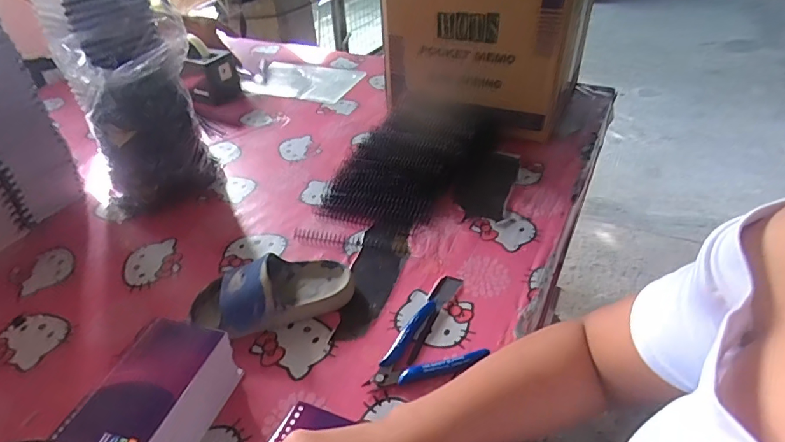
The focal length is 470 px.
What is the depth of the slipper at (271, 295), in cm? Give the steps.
Edge pixels: (189, 317), (351, 271)
Physical size parallel to the image plane ≈ 18.6 cm
Size in pixels = √((351 - 189)² + (317 - 271)²) = 168 px
Depth = focal length · physical size / size in pixels = 470 · 18.6 / 168 = 52.0 cm
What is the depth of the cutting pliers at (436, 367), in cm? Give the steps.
Edge pixels: (434, 313), (372, 378)
Physical size parallel to the image plane ≈ 9.1 cm
Size in pixels = √((434 - 372)² + (378 - 313)²) = 90 px
Depth = focal length · physical size / size in pixels = 470 · 9.1 / 90 = 47.5 cm
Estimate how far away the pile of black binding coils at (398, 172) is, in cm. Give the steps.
Edge pixels: (466, 106), (359, 224)
Physical size parallel to the image plane ≈ 24.3 cm
Size in pixels = √((466 - 359)² + (224 - 106)²) = 159 px
Depth = focal length · physical size / size in pixels = 470 · 24.3 / 159 = 71.8 cm
